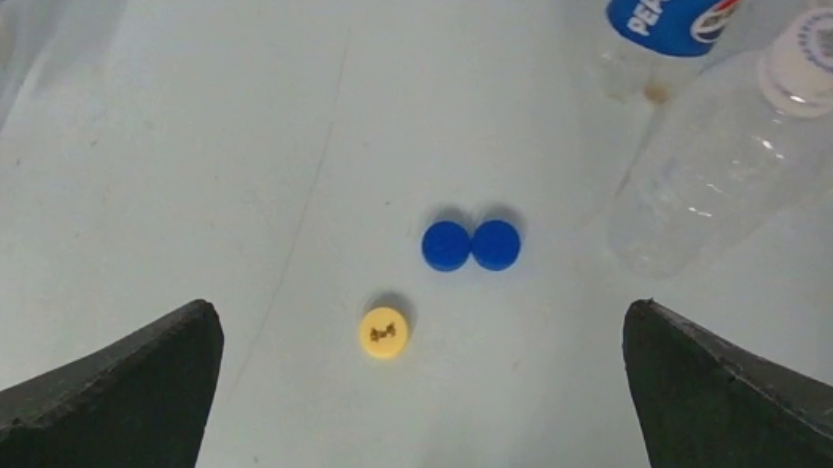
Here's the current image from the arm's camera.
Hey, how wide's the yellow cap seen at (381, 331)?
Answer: 3 centimeters.
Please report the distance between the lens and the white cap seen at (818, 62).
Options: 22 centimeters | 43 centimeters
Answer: 22 centimeters
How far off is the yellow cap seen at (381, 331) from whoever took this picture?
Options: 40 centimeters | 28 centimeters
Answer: 40 centimeters
